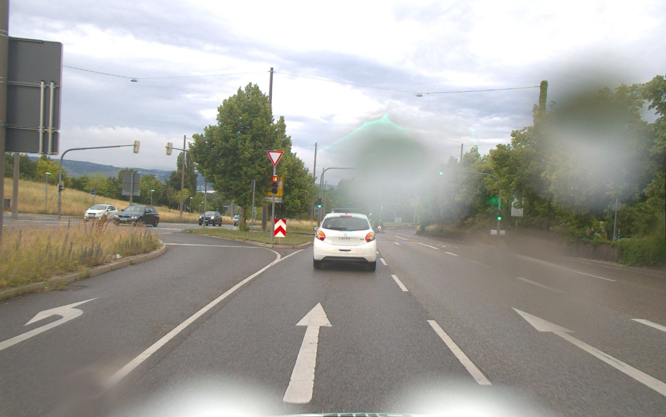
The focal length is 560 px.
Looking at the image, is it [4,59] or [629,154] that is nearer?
[4,59]

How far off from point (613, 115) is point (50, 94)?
2639cm

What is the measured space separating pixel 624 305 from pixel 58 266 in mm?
10807

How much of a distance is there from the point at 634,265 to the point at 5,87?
2201 cm

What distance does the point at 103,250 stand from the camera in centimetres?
1303

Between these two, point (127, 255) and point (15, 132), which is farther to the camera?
point (127, 255)

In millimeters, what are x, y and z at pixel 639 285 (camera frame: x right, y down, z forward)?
(7862, 2001, 14650)

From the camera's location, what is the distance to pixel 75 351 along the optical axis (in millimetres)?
5950

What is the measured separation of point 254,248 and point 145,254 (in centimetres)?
672

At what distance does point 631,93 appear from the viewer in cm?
2887

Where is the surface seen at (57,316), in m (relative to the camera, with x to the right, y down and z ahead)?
(-3.91, 1.48, 7.80)

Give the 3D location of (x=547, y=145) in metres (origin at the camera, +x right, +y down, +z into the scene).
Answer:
(14.21, -3.83, 38.01)

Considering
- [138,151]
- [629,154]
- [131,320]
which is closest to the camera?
[131,320]

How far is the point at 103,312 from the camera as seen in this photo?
26.8 ft

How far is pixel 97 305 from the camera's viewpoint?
867cm

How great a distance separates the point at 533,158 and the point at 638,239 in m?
15.9

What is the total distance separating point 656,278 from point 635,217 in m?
7.98

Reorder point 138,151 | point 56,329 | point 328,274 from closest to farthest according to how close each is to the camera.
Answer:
point 56,329
point 328,274
point 138,151

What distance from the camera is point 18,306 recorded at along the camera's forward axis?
28.2 feet

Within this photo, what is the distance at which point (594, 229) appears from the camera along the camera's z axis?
103ft

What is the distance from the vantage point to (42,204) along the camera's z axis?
2409 inches

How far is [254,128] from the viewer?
38.1 m

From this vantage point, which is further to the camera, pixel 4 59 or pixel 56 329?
pixel 4 59
